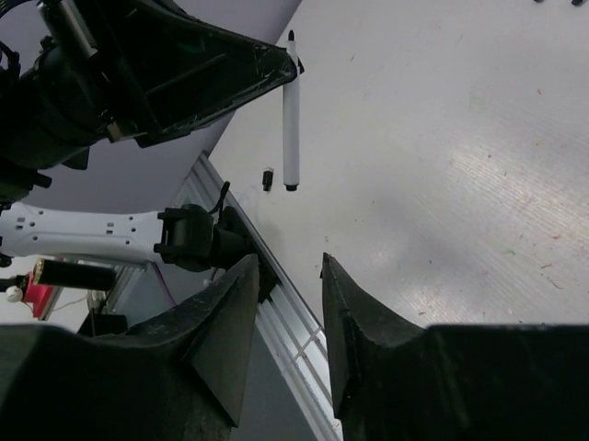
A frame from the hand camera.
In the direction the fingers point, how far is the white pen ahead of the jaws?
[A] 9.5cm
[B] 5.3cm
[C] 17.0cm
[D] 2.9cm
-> A
